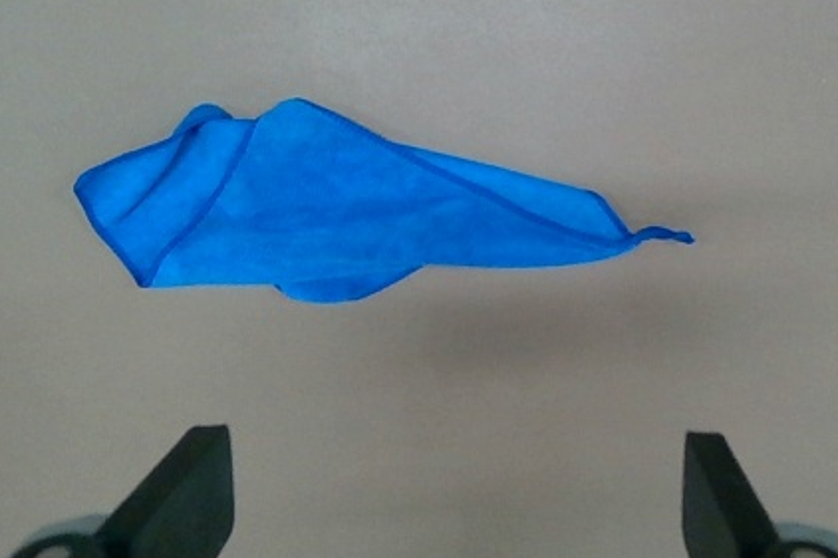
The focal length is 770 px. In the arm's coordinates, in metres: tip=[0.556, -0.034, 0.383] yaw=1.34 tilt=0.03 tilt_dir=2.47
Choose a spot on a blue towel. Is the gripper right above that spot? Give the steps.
Blue towel: at (292, 199)
Where the gripper would land: (488, 203)
Offset right in the image ~ -0.137 m
Offset up in the image ~ 0.006 m
Image right, in the arm's axes = (cos(yaw), sin(yaw)) = (cos(1.34), sin(1.34)) = (0.229, 0.973)
Image up, in the arm's axes = (-sin(yaw), cos(yaw)) = (-0.973, 0.229)
Move = offset right * image right + offset up * image up = -0.137 * (0.229, 0.973) + 0.006 * (-0.973, 0.229) = (-0.037, -0.132) m
Target = tip + move = (0.556, -0.034) + (-0.037, -0.132) = (0.519, -0.166) m
Length of the move = sqrt((-0.037)**2 + (-0.132)**2) = 0.137 m
Lined up (within 0.02 m)? 0.137 >= 0.02, so no
